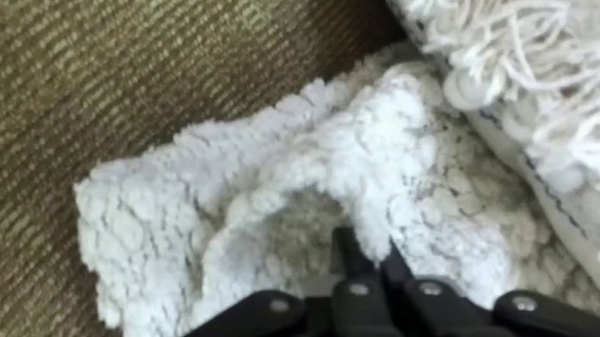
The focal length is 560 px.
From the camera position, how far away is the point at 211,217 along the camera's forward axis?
0.163m

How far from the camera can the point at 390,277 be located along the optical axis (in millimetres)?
138

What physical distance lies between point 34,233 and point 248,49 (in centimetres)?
9.7

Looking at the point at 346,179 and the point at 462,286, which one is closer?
the point at 346,179

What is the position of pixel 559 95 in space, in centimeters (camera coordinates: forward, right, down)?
(17.4, 7.6, -2.1)

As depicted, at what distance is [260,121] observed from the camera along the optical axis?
7.74 inches

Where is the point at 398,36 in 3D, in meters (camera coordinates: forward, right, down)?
(0.244, 0.041, -0.055)

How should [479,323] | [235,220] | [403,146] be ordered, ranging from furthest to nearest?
[403,146] → [235,220] → [479,323]

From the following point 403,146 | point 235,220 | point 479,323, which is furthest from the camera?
point 403,146

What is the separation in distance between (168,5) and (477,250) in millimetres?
133

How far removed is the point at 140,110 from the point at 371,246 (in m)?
0.086

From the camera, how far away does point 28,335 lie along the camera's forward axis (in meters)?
0.164

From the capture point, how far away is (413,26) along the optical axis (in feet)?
0.693

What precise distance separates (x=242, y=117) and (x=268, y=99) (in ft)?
0.045

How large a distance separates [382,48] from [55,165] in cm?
14.1

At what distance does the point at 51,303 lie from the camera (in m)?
0.167

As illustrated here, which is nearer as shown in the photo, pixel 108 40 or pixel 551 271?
pixel 108 40

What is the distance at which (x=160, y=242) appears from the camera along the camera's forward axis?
0.157 m

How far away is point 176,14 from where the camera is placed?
18.6cm

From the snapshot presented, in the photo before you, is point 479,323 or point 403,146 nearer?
point 479,323

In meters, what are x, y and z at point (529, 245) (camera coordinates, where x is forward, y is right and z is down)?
(0.209, 0.082, 0.028)

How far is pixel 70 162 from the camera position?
16.8cm
